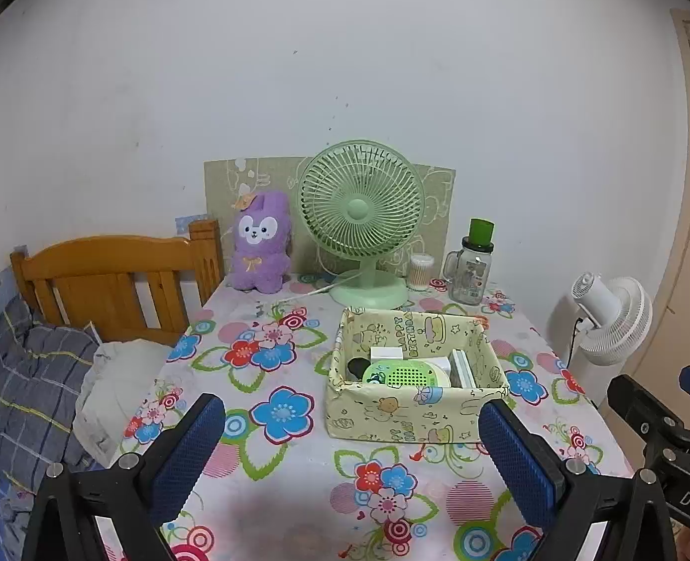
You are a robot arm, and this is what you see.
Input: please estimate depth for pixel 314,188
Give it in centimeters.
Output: 49
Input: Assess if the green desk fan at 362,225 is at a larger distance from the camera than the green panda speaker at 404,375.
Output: Yes.
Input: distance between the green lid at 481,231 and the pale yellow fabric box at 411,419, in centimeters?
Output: 44
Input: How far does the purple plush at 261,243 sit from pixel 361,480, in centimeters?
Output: 49
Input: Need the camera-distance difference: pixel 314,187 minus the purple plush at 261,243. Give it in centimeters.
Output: -13
